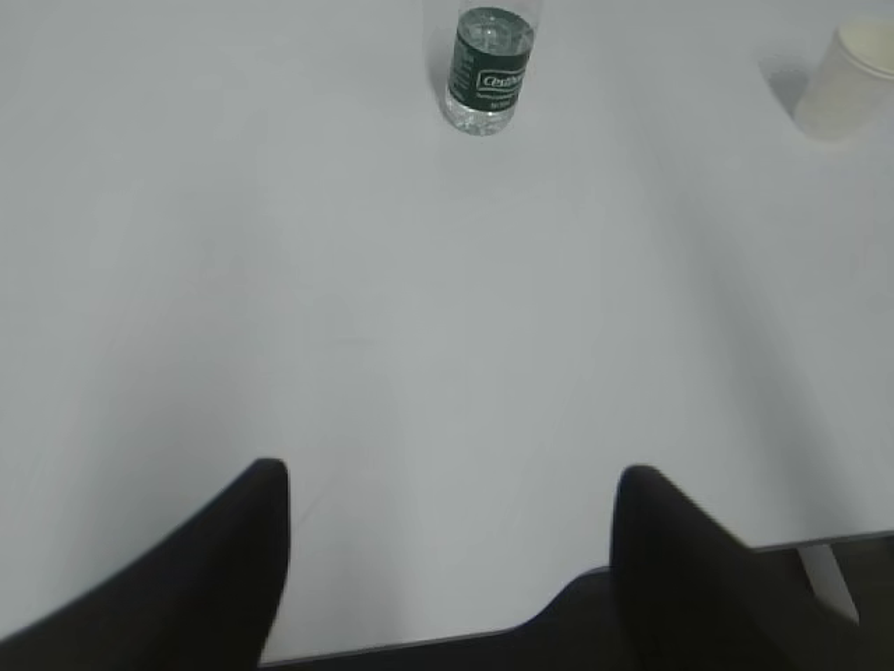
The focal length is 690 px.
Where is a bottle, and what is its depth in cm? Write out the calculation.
Location: (495, 31)
Endpoints: (455, 55), (524, 71)
Apparent size = sqrt((524 - 455)^2 + (71 - 55)^2) = 71 px
Actual size ≈ 5.4 cm
Distance from the camera = focal length * actual size / apparent size = 690 * 5.4 / 71 = 52.5 cm
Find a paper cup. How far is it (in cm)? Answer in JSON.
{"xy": [852, 84], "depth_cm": 57.1}
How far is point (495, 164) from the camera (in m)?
0.548
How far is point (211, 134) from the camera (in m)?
0.527
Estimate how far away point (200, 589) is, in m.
0.080
